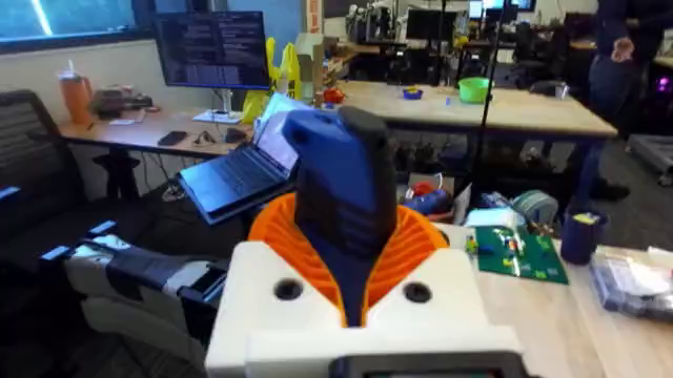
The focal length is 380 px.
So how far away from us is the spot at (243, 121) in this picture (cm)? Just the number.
192
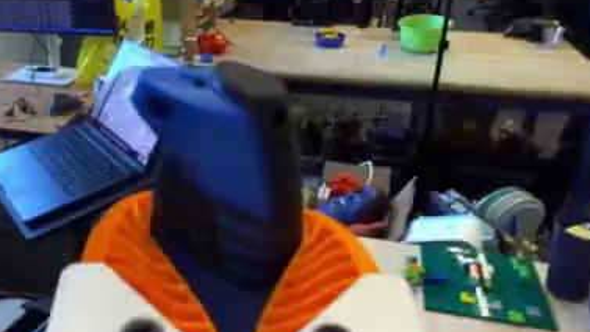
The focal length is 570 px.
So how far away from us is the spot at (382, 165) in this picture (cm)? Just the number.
266
